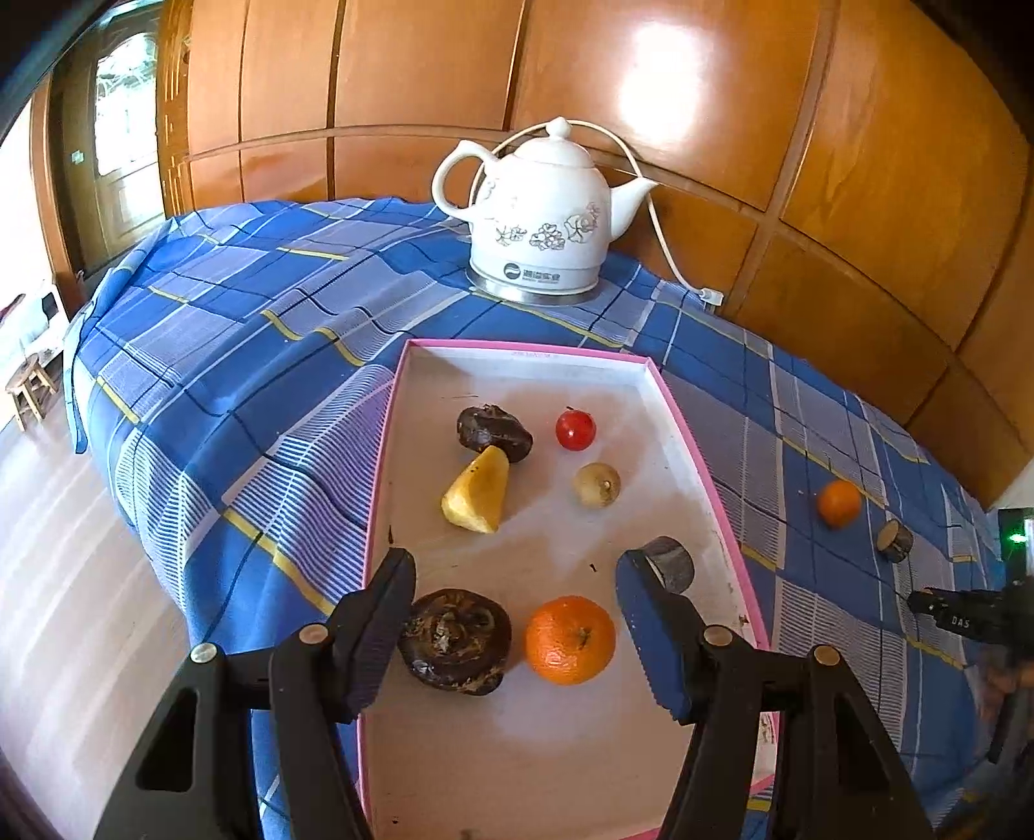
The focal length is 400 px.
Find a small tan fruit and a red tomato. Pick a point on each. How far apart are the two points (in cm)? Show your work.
Small tan fruit: pixel (598, 483), depth ≈ 21.1 cm
Red tomato: pixel (576, 427), depth ≈ 24.1 cm
Gap in the image plane ≈ 3.2 cm
Depth gap = 24.1 − 21.1 = 3.0 cm
Straight-line distance = √(gap in the image plane² + depth gap²) = √(3.2² + 3.0²) = 4.4 cm
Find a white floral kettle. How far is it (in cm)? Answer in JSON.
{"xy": [543, 217], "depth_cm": 32.1}
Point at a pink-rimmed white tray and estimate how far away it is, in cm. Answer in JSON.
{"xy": [536, 759], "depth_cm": 13.4}
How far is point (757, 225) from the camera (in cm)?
38.2
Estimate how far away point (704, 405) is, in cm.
31.7
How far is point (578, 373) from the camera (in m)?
0.293
